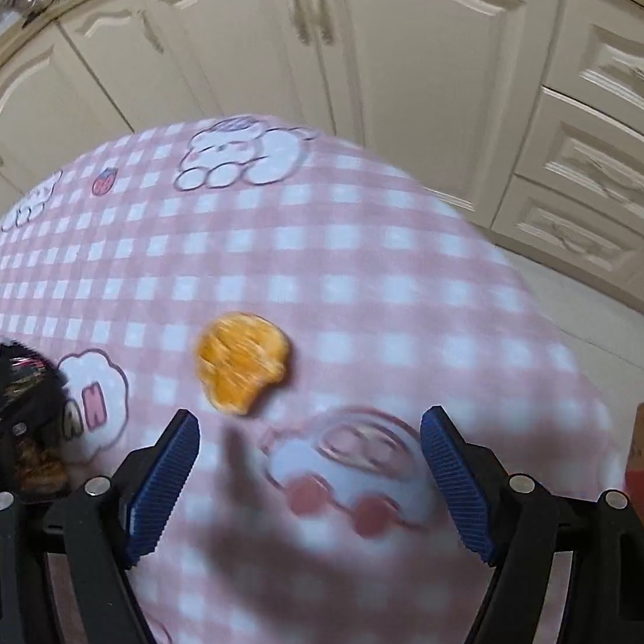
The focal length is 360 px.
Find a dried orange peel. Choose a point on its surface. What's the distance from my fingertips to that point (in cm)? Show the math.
Where the fingertips would meet: at (313, 417), depth ≈ 12.9 cm
Dried orange peel: at (241, 355), depth ≈ 13.5 cm
Forward = object depth − fingertip depth = 13.5 − 12.9 = 0.6 cm
Right of the fingertips ≈ -2.7 cm
Down from the fingertips ≈ -2.2 cm
Distance = √(forward² + right² + down²) = √(0.6² + (-2.7)² + (-2.2)²) = 3.5 cm
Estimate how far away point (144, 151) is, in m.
0.208
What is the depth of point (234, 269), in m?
0.160
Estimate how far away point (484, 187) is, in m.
0.696
